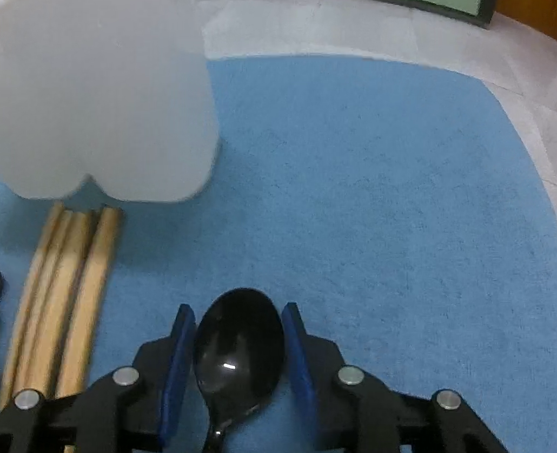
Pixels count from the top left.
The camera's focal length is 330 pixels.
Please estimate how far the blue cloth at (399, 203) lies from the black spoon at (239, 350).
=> approx. 10.5 cm
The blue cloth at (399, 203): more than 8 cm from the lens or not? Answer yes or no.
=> yes
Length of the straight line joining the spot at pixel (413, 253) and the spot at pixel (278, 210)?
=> approx. 6.7 cm
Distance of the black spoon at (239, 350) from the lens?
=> approx. 10.3 cm
